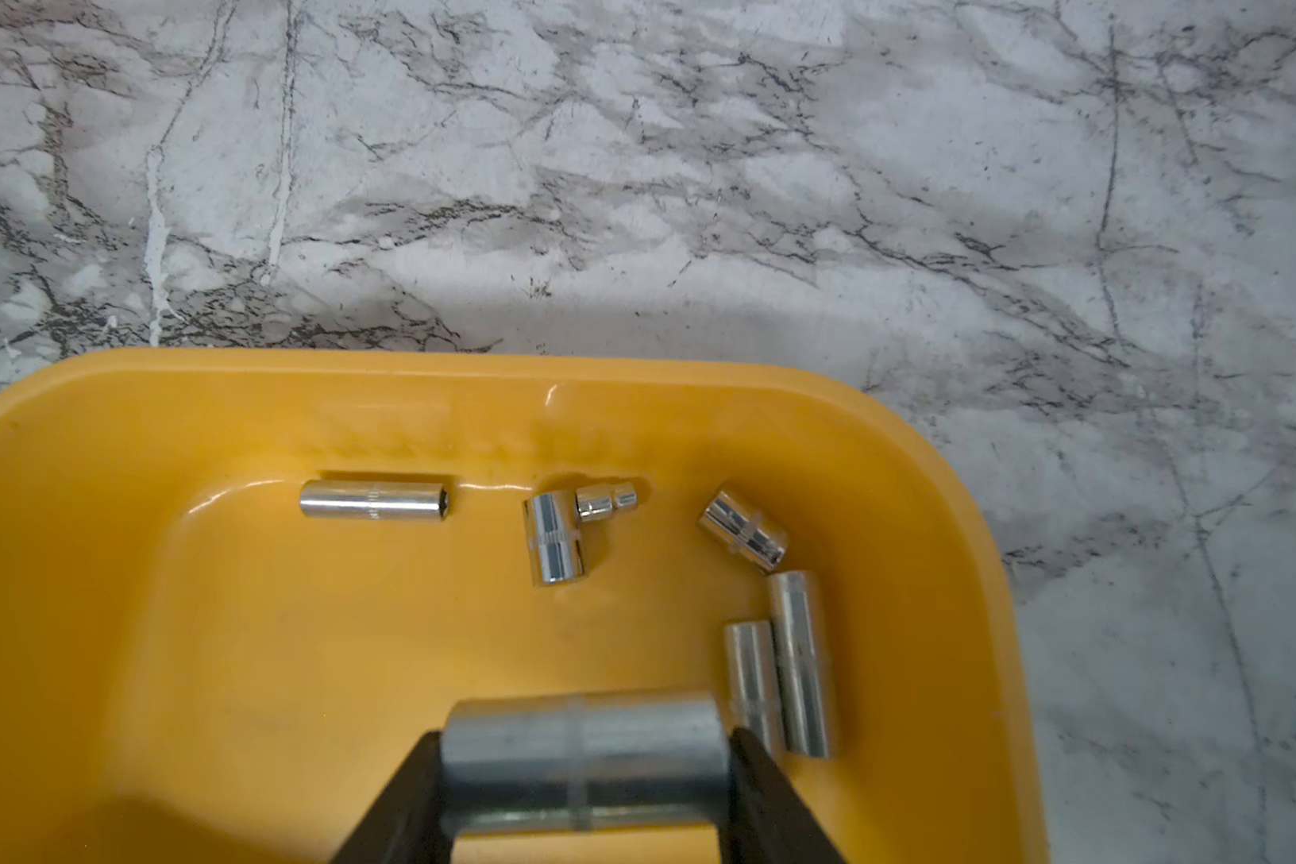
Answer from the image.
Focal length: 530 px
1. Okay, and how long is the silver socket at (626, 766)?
I'd say 4.5 centimetres.
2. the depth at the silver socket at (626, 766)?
It's roughly 8.2 centimetres from the lens.
